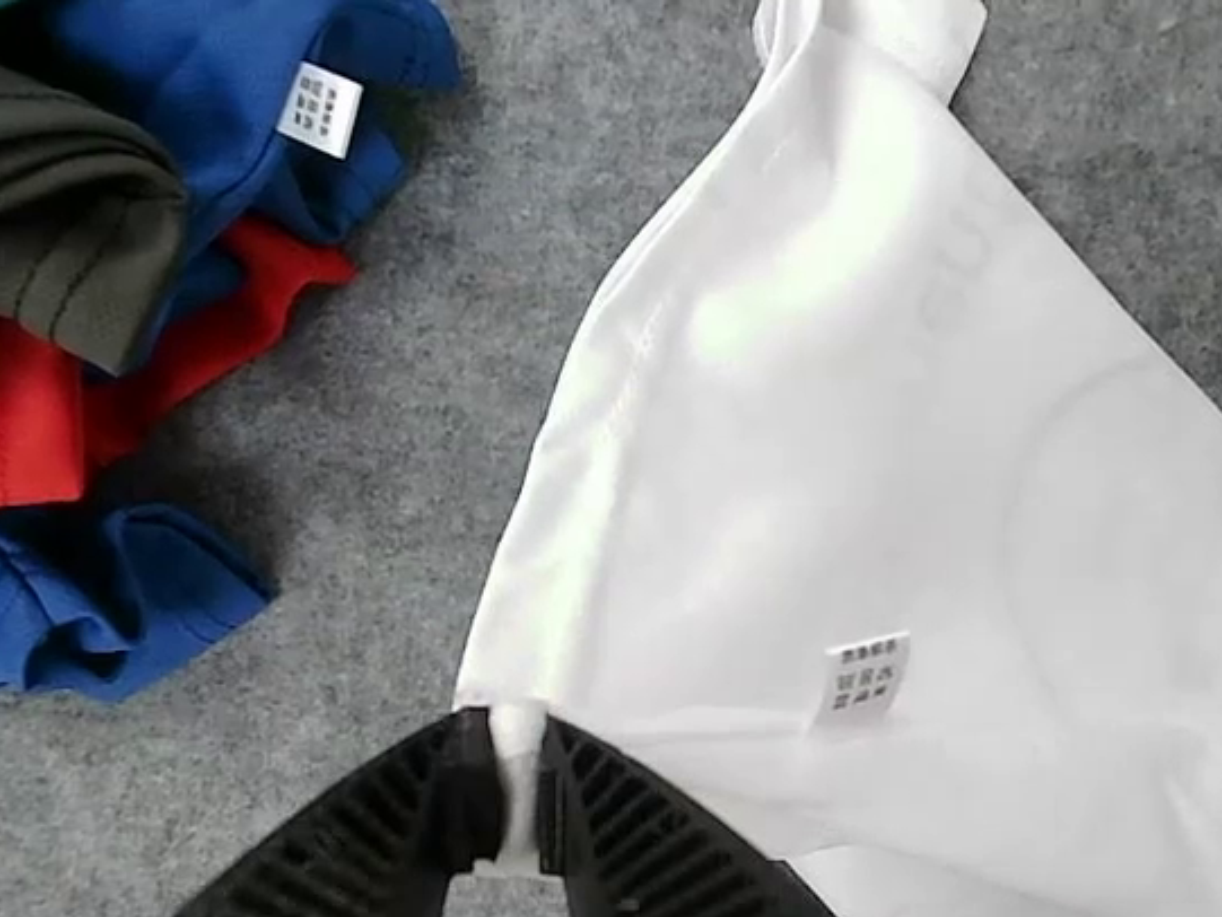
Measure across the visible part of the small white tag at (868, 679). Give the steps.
Real span ≈ 1.5 cm
Opposite edges: (828, 673), (897, 685)
Span in pixels = √((897 − 828)² + (685 − 673)²) = 70 px
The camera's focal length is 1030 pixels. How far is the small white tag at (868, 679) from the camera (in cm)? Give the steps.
Distance = focal length × real span ÷ span in pixels = 1030 × 1.5 ÷ 70 = 22.1 cm
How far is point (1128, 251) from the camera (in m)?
0.228
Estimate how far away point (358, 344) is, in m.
0.243
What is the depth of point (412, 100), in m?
0.236
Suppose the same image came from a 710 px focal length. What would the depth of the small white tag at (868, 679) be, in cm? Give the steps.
Distance = focal length × real span ÷ span in pixels = 710 × 1.5 ÷ 70 = 15.2 cm
